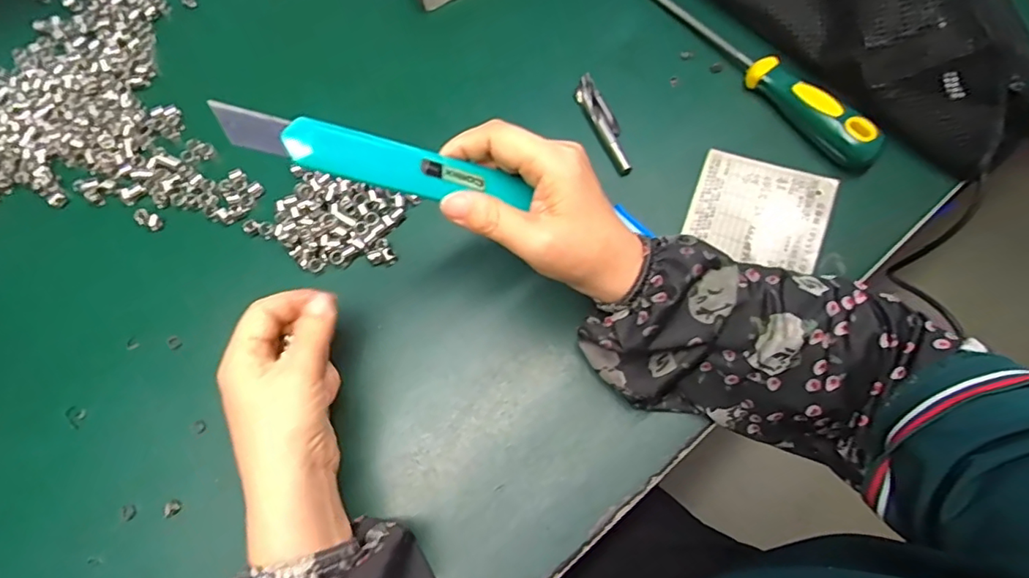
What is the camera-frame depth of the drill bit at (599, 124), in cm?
40.5
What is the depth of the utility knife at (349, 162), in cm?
25.5
